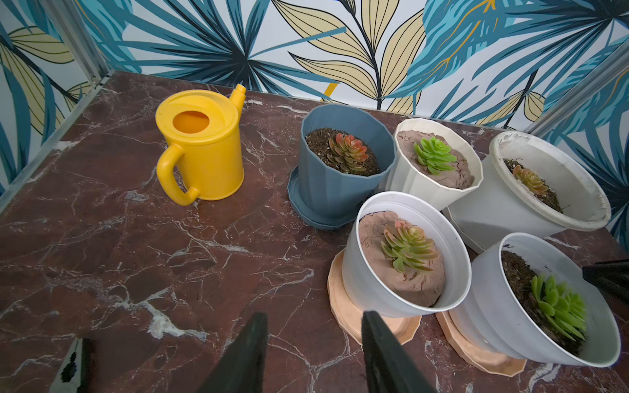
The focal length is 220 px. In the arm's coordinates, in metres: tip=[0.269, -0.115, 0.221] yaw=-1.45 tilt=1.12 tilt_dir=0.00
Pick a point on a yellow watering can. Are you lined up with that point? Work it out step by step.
Yellow watering can: pixel (200, 153)
Going straight down, the gripper lands at: (270, 350)
Gap right in the picture ≈ -0.116 m
Gap up in the picture ≈ 0.184 m
Picture right, in the arm's axes = (cos(yaw), sin(yaw)) = (cos(-1.45), sin(-1.45)) = (0.121, -0.993)
Picture up, in the arm's axes = (-sin(yaw), cos(yaw)) = (0.993, 0.121)
Move = gap right * picture right + gap up * picture up = -0.116 * (0.121, -0.993) + 0.184 * (0.993, 0.121) = (0.169, 0.137) m
Goal = tip + move = (0.269, -0.115) + (0.169, 0.137) = (0.438, 0.022) m
Distance to move = sqrt(0.169^2 + 0.137^2) = 0.218 m
Lined up (within 0.02 m)? 0.218 >= 0.02, so no
